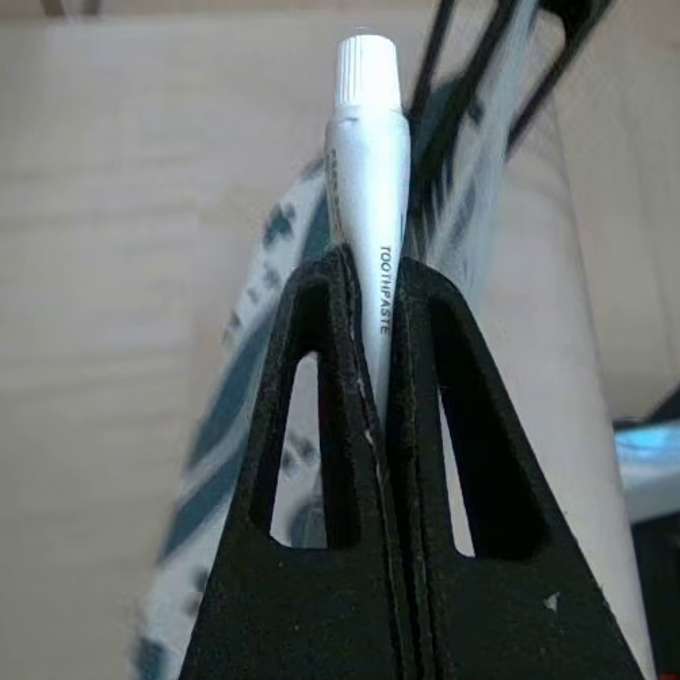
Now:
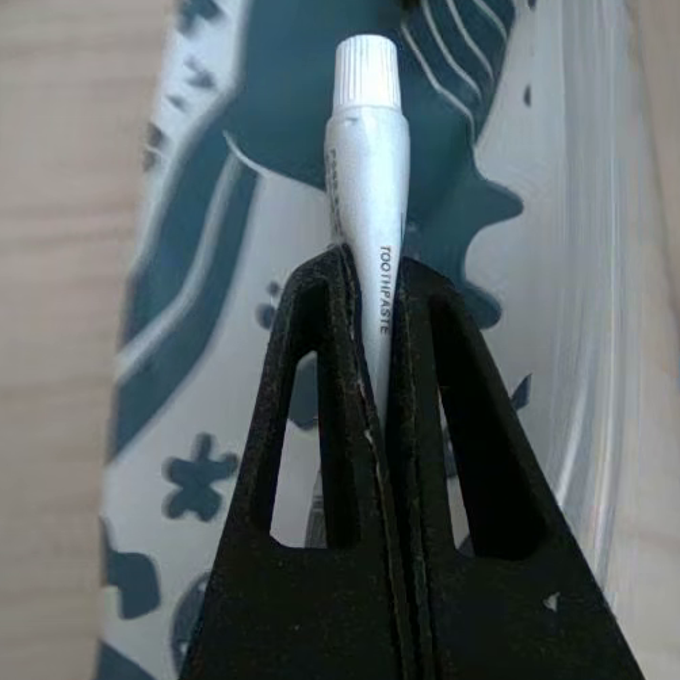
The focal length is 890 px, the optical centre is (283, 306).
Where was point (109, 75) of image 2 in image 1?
[135, 237]
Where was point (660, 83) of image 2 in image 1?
[599, 172]
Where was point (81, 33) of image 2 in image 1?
[111, 201]
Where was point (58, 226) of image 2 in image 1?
[100, 369]
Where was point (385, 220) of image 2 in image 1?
moved
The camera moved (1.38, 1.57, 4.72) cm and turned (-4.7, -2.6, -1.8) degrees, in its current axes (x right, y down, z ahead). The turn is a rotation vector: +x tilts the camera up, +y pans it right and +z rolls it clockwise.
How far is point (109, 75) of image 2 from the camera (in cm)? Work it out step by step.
Same point in image 1: (135, 237)
Lens distortion: small
Without the rotation = (135, 237) rotated by (4.7, 2.6, 1.8) degrees = (178, 160)
Shift in y = 160 − 75 = 85 px
Pixels from centre = 160 − 306 = -146 px
Depth = (focal length × move down − pixels from centre × move ahead) ÷ shift = (890 × 1.57 − (-146) × 4.72) ÷ 85 = (1397.3 − (-689.12)) ÷ 85 = 2086.42 ÷ 85 = 24.5 cm
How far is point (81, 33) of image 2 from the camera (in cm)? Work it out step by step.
Same point in image 1: (111, 201)
Lens distortion: small
Without the rotation = (111, 201) rotated by (4.7, 2.6, 1.8) degrees = (155, 122)
Shift in y = 122 − 33 = 89 px
Pixels from centre = 122 − 306 = -184 px
Depth = (focal length × move down − pixels from centre × move ahead) ÷ shift = (890 × 1.57 − (-184) × 4.72) ÷ 89 = (1397.3 − (-868.48)) ÷ 89 = 2265.78 ÷ 89 = 25.5 cm
